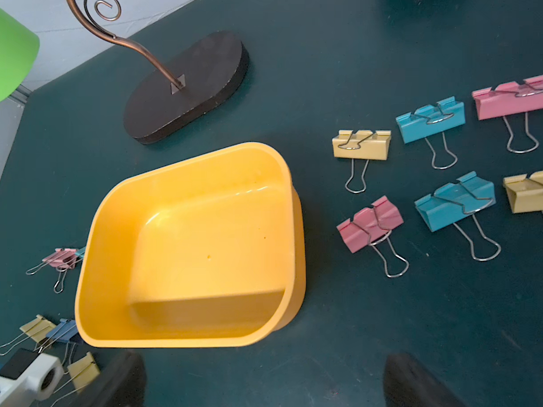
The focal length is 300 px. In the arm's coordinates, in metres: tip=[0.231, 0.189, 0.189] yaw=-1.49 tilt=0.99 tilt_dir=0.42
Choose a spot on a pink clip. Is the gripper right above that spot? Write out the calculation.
Pink clip: pixel (513, 98)
Spot straight below the gripper: (358, 363)
Error right in the picture ~ 0.155 m
Error up in the picture ~ 0.189 m
Picture right, in the arm's axes = (cos(yaw), sin(yaw)) = (cos(-1.49), sin(-1.49)) = (0.081, -0.997)
Picture up, in the arm's axes = (-sin(yaw), cos(yaw)) = (0.997, 0.081)
Move = error right * picture right + error up * picture up = 0.155 * (0.081, -0.997) + 0.189 * (0.997, 0.081) = (0.201, -0.139) m
Target = tip + move = (0.231, 0.189) + (0.201, -0.139) = (0.432, 0.050) m
Length of the move = sqrt(0.201**2 + (-0.139)**2) = 0.244 m
Lined up (within 0.02 m)? 0.244 >= 0.02, so no
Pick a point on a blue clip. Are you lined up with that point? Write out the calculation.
Blue clip: pixel (431, 120)
Spot straight below the gripper: (358, 363)
Error right in the picture ~ 0.091 m
Error up in the picture ~ 0.185 m
Picture right, in the arm's axes = (cos(yaw), sin(yaw)) = (cos(-1.49), sin(-1.49)) = (0.081, -0.997)
Picture up, in the arm's axes = (-sin(yaw), cos(yaw)) = (0.997, 0.081)
Move = error right * picture right + error up * picture up = 0.091 * (0.081, -0.997) + 0.185 * (0.997, 0.081) = (0.192, -0.076) m
Target = tip + move = (0.231, 0.189) + (0.192, -0.076) = (0.423, 0.113) m
Length of the move = sqrt(0.192**2 + (-0.076)**2) = 0.206 m
Lined up (within 0.02 m)? 0.206 >= 0.02, so no
